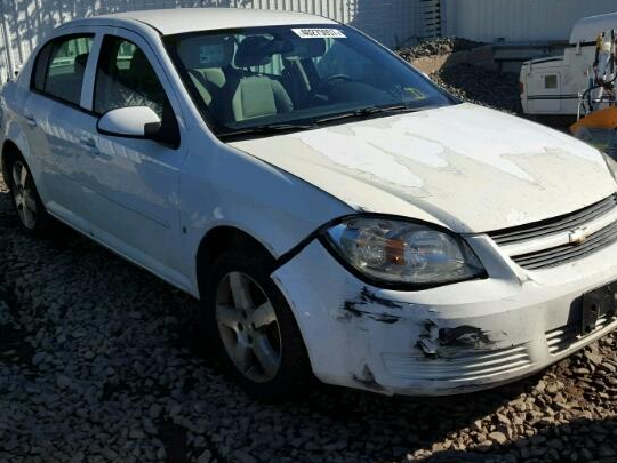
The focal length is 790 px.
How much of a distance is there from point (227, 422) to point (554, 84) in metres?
5.97

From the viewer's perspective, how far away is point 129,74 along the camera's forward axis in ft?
14.3

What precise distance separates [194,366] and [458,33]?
1098 centimetres

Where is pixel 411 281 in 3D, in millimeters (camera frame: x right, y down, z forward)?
(380, 185, 2893)

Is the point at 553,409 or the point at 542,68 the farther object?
the point at 542,68

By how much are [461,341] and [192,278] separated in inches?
57.7

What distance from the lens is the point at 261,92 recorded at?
402 centimetres

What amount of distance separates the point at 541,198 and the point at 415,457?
3.75 ft

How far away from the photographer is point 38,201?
18.1 ft

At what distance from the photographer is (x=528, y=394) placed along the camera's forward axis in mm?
3499

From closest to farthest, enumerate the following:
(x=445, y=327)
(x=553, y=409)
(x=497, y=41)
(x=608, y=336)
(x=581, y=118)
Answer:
(x=445, y=327)
(x=553, y=409)
(x=608, y=336)
(x=581, y=118)
(x=497, y=41)

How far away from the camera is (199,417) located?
11.3 ft

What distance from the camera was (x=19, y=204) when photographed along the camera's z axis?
19.4ft

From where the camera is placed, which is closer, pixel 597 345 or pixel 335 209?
pixel 335 209

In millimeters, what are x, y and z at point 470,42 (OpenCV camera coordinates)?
(2688, -3134, 13079)

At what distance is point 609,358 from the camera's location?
378 cm

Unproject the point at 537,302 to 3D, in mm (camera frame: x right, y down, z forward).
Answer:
(841, 260, 2892)

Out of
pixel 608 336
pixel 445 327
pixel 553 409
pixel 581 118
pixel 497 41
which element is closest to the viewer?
pixel 445 327

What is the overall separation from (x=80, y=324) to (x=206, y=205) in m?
1.39

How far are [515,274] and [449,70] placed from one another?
9856 millimetres

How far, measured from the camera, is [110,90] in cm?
453

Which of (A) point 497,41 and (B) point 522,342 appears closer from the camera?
(B) point 522,342

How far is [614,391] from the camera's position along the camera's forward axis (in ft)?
11.4
